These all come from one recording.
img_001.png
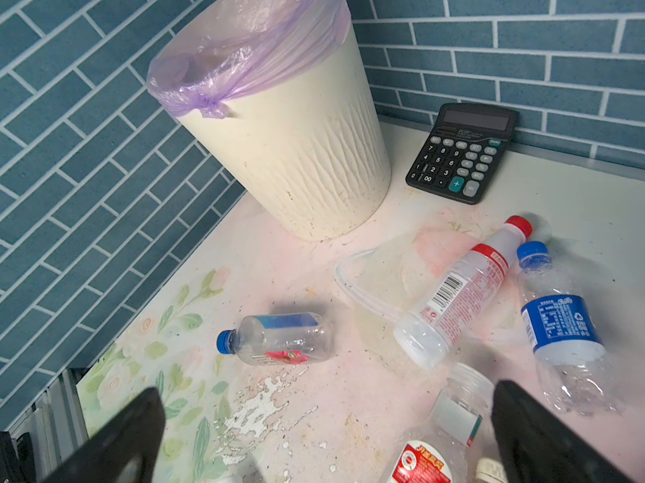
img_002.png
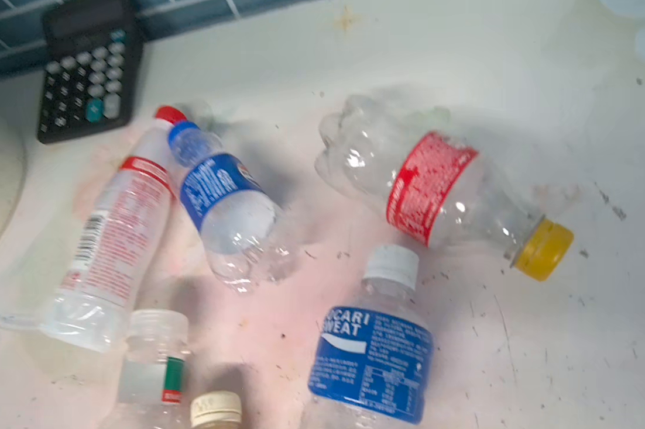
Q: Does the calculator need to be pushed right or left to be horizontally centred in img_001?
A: left
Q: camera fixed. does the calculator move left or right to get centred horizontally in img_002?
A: right
